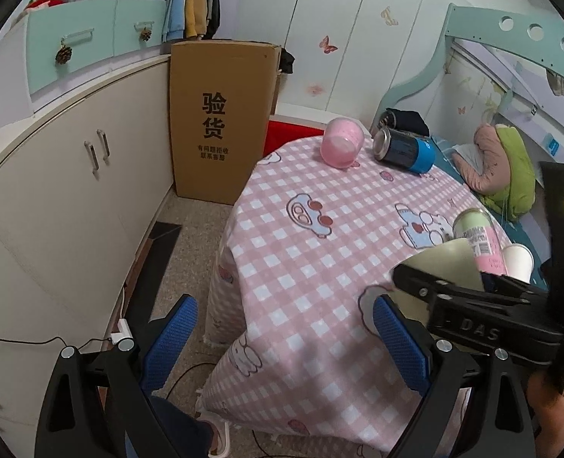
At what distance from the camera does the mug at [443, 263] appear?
13.9 cm
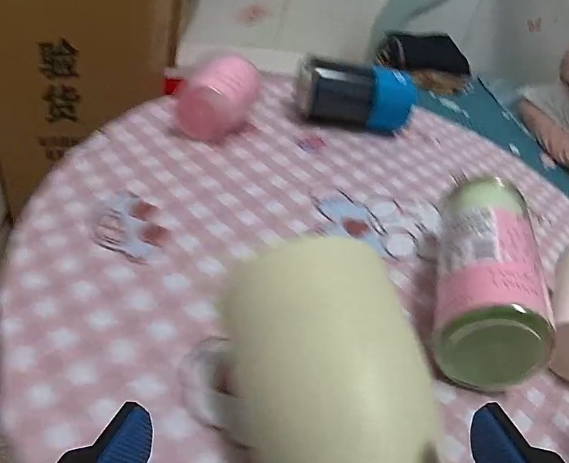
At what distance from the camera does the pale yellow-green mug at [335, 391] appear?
12.6 cm
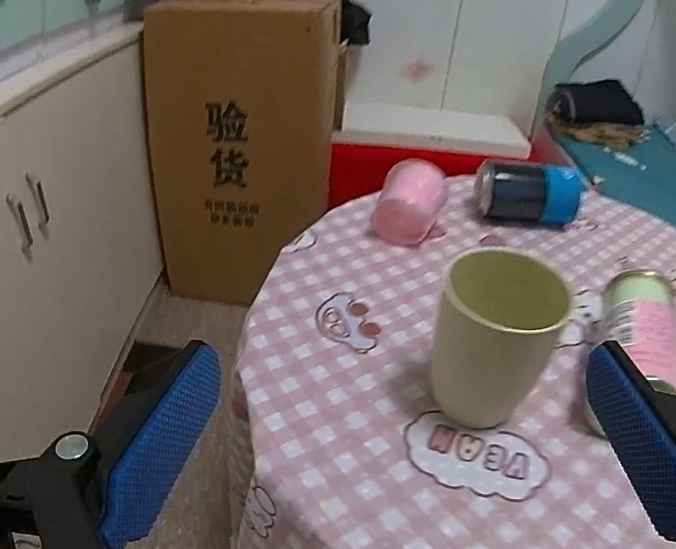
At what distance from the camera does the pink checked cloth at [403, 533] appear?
24.8 cm
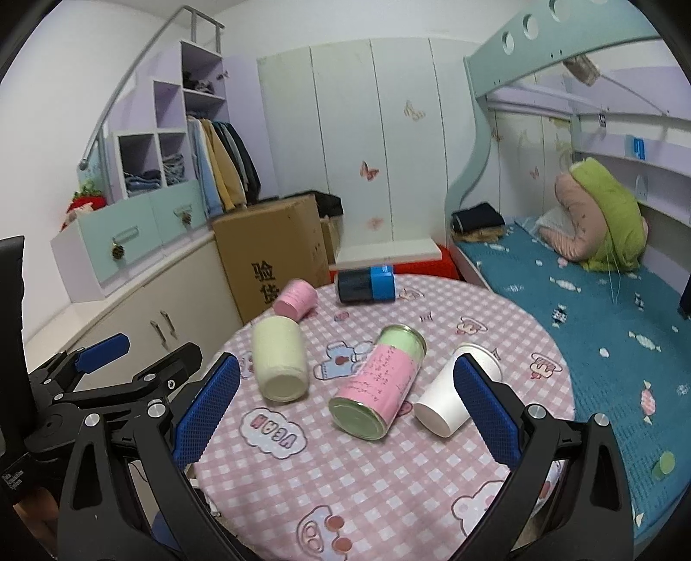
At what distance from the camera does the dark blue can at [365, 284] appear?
48.6 cm
